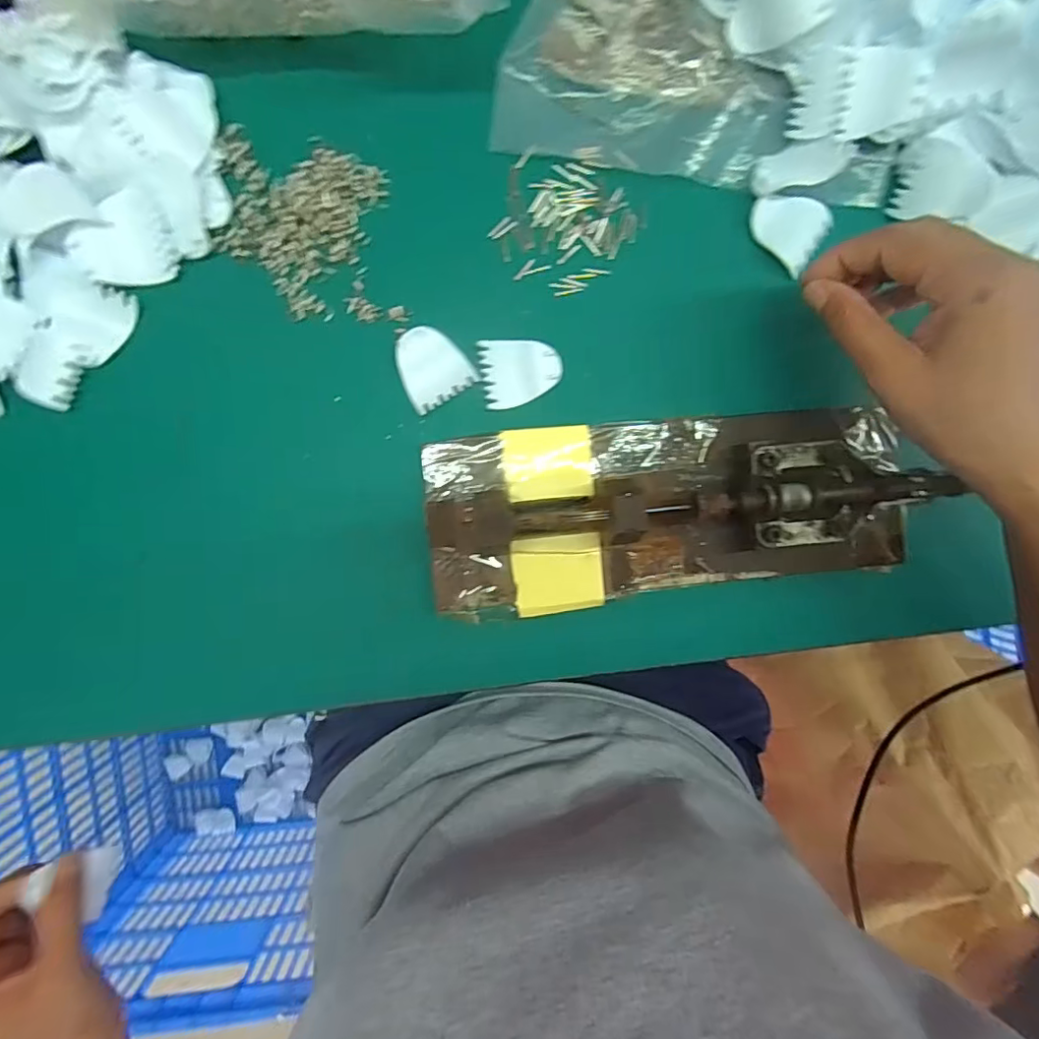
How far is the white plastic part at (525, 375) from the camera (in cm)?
32.1
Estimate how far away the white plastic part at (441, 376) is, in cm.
31.8
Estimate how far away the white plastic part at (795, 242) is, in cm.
31.9
